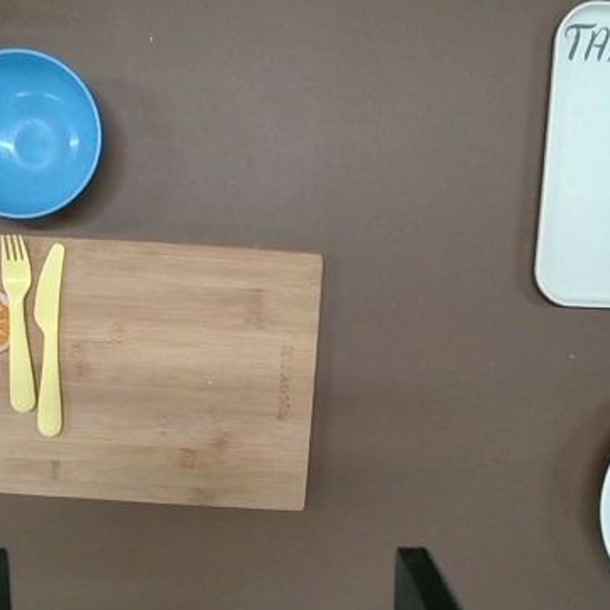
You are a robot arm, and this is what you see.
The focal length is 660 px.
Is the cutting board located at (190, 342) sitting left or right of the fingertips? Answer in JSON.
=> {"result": "left"}
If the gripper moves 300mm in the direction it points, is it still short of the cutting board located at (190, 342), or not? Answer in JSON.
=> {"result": true}
